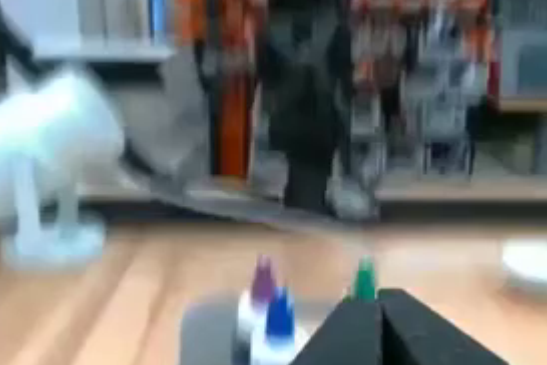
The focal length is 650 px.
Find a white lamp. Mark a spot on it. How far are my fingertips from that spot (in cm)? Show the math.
Where the fingertips would meet: pixel (376, 313), depth ≈ 10.9 cm
White lamp: pixel (37, 139), depth ≈ 59.9 cm
Forward = object depth - fingertip depth = 59.9 - 10.9 = 49.0 cm
Right of the fingertips ≈ -26.5 cm
Down from the fingertips ≈ -7.7 cm
Total distance = √(forward² + right² + down²) = √(49.0² + (-26.5)² + (-7.7)²) = 56.2 cm
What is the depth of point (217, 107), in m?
2.555
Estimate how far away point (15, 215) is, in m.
0.629
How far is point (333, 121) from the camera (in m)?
0.710
